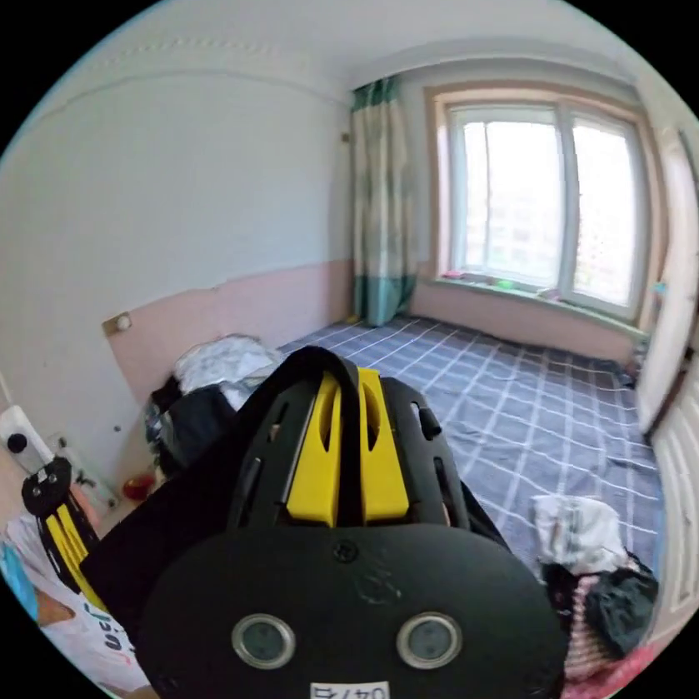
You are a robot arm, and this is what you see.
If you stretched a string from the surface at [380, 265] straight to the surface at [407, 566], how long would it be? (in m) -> 2.032
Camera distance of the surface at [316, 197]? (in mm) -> 1728
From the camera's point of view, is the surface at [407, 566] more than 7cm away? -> no
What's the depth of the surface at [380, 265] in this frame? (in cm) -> 190.6
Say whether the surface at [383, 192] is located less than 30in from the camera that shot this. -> no
